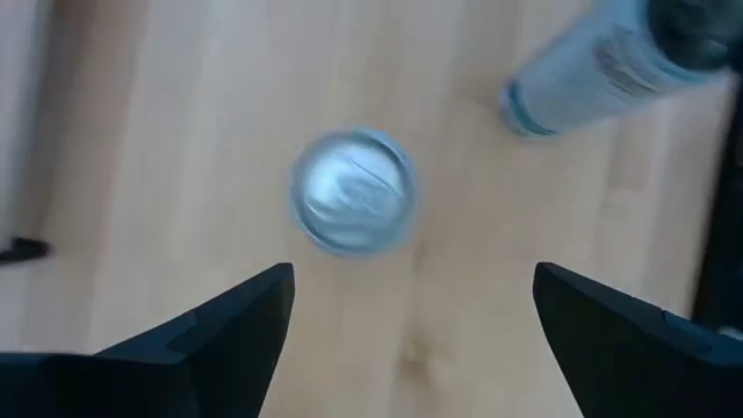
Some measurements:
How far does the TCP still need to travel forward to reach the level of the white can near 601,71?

8.8 cm

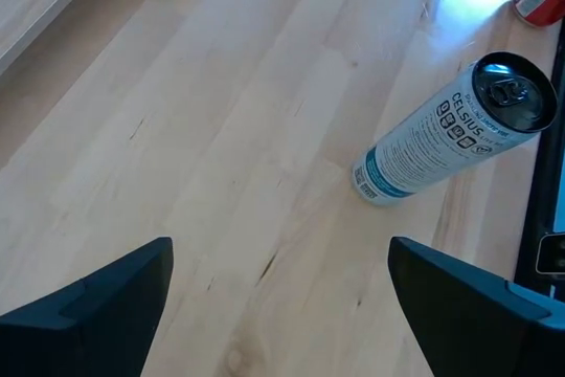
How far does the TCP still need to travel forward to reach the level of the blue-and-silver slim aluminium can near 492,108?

9.8 cm

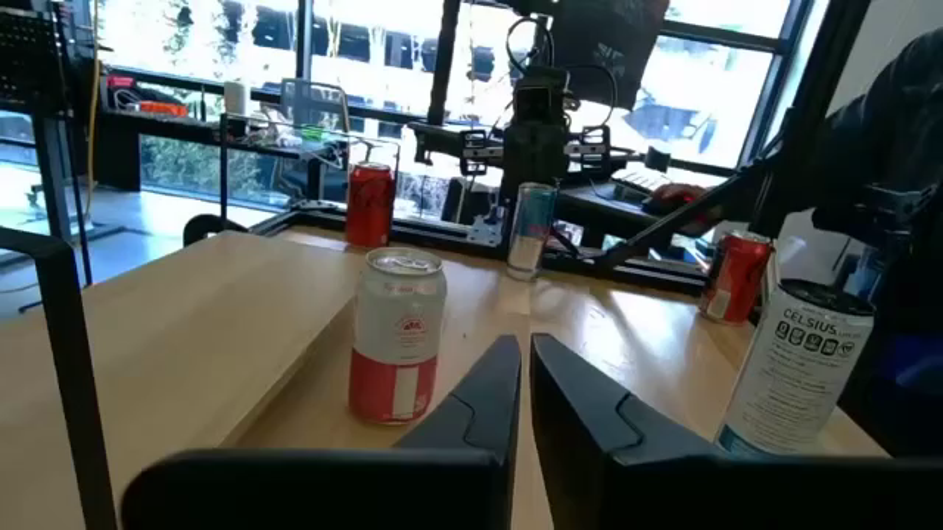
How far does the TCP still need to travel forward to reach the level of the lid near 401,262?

20.8 cm

